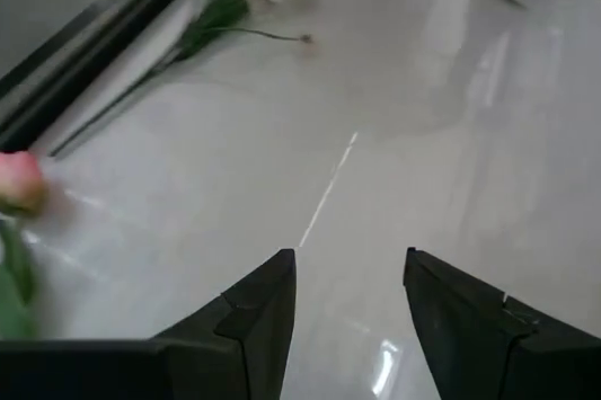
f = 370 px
The long leaf at (17, 255) lies roughly 26.0 cm from the fingertips.
Relative to my fingers, the pink tulip bud at (12, 186) is on my left.
